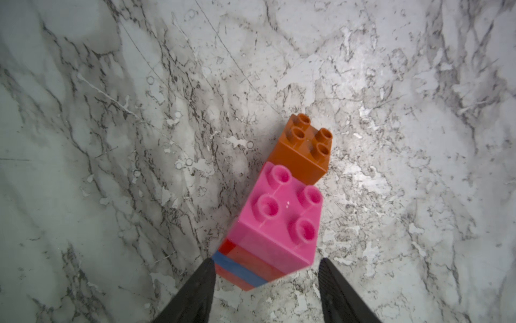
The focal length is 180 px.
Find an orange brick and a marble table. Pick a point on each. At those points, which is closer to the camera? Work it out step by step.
Orange brick: pixel (307, 150), depth ≈ 9.8 cm
Marble table: pixel (112, 139), depth ≈ 12.7 cm
Comparison: 9.8 < 12.7
Closer: orange brick
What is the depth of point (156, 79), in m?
0.123
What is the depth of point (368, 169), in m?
0.131
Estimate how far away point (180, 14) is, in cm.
11.9
